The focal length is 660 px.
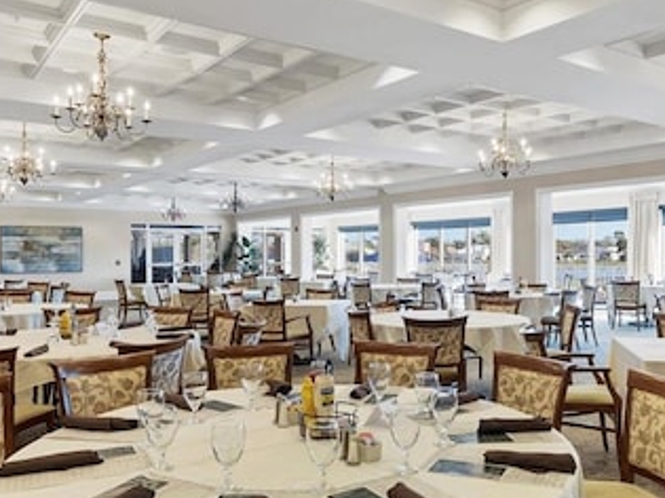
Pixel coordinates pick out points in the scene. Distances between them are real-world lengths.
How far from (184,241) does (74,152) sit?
11691 millimetres

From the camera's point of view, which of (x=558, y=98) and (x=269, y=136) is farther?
(x=269, y=136)

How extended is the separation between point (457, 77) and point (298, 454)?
4.70 metres

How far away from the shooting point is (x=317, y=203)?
18349 mm

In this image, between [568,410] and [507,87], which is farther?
[507,87]

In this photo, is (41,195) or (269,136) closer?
(269,136)

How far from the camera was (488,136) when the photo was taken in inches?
436

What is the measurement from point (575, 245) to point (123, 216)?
13943 millimetres

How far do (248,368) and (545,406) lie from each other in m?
1.57

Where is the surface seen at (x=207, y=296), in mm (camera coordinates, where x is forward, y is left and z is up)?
(9499, 1730, -665)

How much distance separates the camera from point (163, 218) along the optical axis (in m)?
22.3

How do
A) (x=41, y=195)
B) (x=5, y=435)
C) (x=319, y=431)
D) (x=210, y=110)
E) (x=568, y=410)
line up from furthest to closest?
1. (x=41, y=195)
2. (x=210, y=110)
3. (x=568, y=410)
4. (x=5, y=435)
5. (x=319, y=431)

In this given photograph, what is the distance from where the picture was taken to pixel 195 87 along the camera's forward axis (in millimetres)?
7964

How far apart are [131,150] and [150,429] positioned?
11018mm

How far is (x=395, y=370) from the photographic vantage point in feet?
11.2

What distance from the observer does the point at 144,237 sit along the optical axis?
2224 cm

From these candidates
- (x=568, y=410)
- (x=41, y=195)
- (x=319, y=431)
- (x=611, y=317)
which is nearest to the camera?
(x=319, y=431)

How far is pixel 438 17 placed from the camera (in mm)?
4694

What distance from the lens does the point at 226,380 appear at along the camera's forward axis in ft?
11.7

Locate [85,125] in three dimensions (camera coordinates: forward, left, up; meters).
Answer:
(6.50, 2.34, 1.19)

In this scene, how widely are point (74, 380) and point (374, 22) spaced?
3.09 m

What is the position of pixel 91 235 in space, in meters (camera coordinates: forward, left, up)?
(21.13, 7.40, 0.44)

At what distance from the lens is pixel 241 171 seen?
13.7 metres
